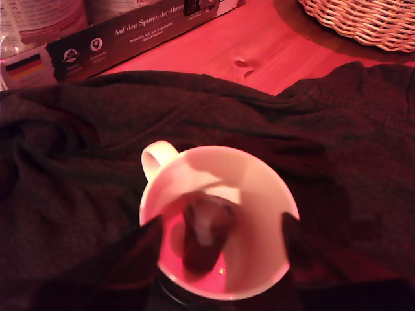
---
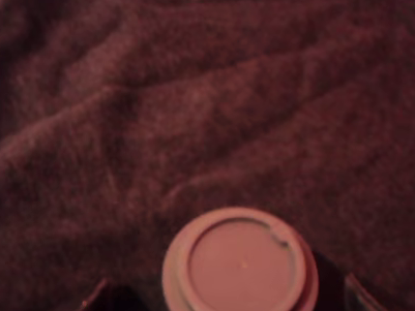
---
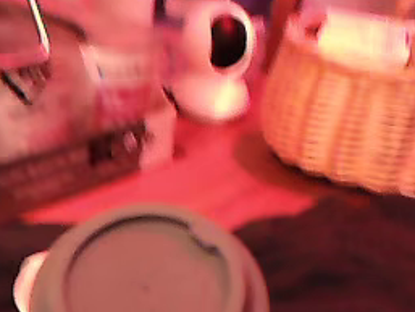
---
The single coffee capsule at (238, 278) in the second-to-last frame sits 10 cm from the camera.
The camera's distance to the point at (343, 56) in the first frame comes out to 39 cm.
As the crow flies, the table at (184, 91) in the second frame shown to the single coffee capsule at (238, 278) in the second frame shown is 10 cm.
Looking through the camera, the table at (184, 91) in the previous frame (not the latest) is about 19 cm away.
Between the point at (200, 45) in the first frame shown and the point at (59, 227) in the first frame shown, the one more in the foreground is the point at (59, 227) in the first frame shown.
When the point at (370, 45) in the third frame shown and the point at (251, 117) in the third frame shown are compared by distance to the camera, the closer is the point at (370, 45) in the third frame shown.
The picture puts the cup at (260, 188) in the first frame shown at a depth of 17 cm.
